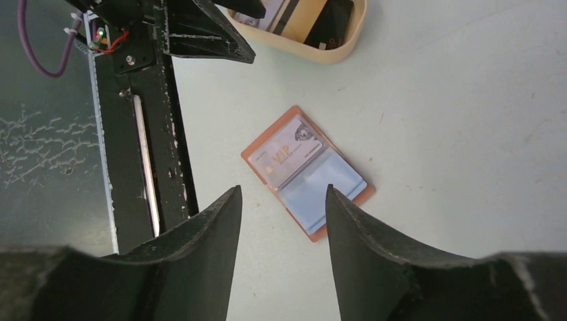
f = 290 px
Before I pick it up, is the white VIP card located at 292,147 wider than 0.03 metres?
yes
Guess the length of the white VIP card located at 292,147. [meters] Reply in plain English.
At full length, the white VIP card located at 292,147 measures close to 0.094 metres.
Report the depth value at the white VIP card located at 292,147. [meters] Reply in plain English.
In camera coordinates, the white VIP card located at 292,147 has a depth of 0.392 metres.
Camera-to-pale tan tray range? [meters] Reply in plain English.
The picture puts the pale tan tray at a depth of 0.374 metres.
